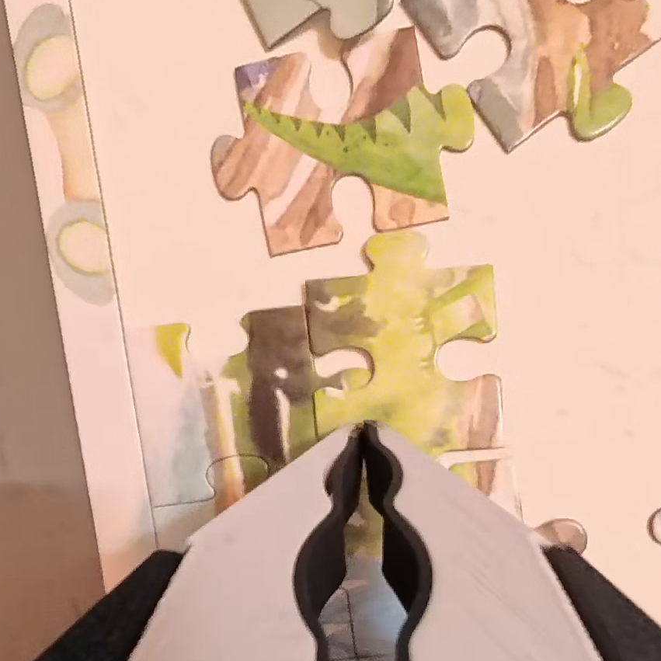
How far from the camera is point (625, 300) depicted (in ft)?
0.520

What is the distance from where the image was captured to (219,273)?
0.170 metres

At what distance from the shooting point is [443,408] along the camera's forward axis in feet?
0.515

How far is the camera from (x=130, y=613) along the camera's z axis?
7.9 cm

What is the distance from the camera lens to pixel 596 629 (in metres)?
0.072

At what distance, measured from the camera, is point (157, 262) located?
0.172m

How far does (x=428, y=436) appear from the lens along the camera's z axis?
0.156 metres

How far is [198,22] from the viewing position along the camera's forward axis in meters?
0.182
